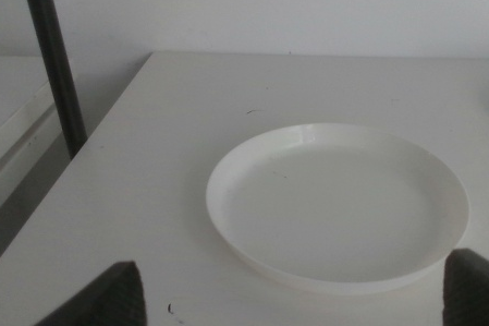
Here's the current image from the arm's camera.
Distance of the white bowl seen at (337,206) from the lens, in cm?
38.3 centimeters
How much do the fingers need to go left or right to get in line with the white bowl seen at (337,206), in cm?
right: 3.9 centimeters
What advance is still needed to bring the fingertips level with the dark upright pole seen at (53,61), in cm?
33.1 centimeters
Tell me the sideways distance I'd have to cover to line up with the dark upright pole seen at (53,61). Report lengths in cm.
left: 20.0 centimeters
